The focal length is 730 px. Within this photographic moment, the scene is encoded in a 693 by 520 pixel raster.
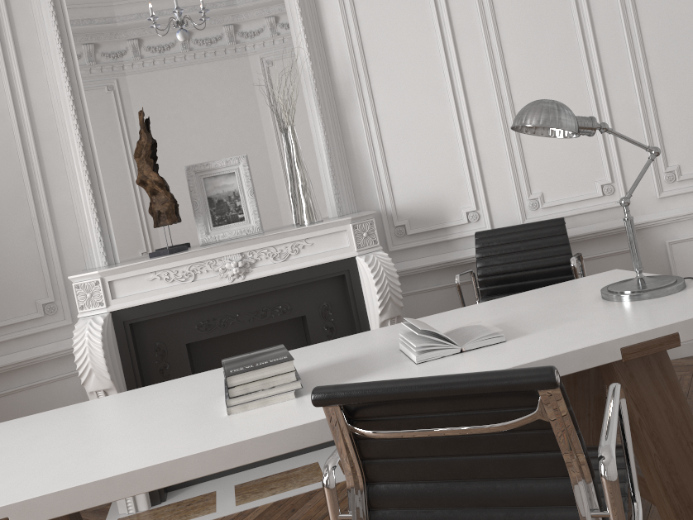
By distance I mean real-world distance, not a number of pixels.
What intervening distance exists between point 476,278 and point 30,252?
2353mm

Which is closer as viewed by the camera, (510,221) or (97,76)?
(97,76)

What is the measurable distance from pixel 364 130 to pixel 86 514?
2388 mm

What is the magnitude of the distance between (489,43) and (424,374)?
251cm

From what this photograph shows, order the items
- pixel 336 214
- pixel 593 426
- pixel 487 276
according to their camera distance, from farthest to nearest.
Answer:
pixel 336 214 > pixel 487 276 > pixel 593 426

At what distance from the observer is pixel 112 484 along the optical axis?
1.76 meters

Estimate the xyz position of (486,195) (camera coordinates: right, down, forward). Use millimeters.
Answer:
(784, -360, 4046)

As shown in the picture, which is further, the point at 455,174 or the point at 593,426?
the point at 455,174

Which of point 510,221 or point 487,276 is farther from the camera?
point 510,221

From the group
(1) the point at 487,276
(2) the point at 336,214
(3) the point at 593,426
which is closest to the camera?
(3) the point at 593,426

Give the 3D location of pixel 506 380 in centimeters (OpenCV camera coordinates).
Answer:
(27, 21, 127)

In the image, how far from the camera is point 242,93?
12.9ft

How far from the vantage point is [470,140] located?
158 inches

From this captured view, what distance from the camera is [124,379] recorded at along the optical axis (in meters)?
3.54

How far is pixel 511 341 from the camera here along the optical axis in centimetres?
216

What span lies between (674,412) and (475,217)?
208 cm

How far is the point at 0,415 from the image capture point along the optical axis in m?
3.73

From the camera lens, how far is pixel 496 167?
13.2ft

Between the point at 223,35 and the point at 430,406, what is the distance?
3016mm

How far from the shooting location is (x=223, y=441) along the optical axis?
182 centimetres

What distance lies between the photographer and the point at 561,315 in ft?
7.70

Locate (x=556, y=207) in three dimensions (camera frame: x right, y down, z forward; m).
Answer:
(1.17, -0.29, 4.01)

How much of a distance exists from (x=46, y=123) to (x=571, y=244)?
2.88m
